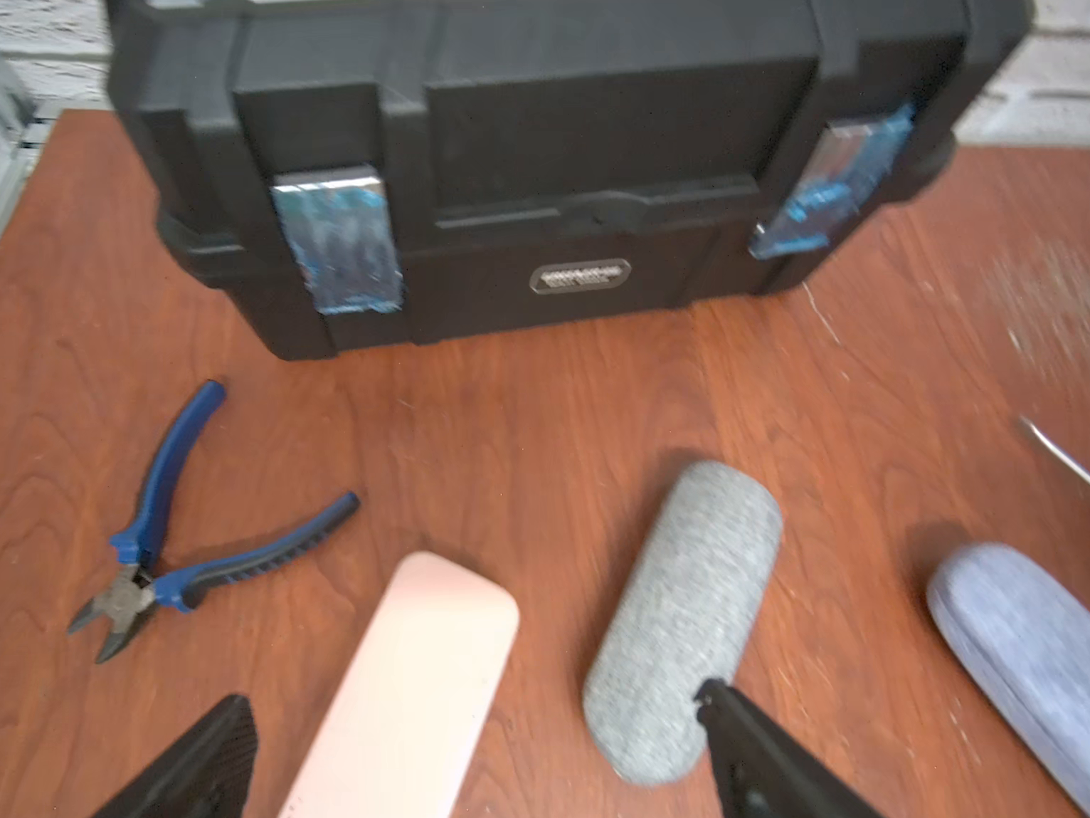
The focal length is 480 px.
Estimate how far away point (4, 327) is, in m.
0.332
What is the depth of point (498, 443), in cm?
30.8
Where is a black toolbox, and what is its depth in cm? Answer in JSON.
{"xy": [551, 179], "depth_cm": 22.4}
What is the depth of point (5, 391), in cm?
31.2
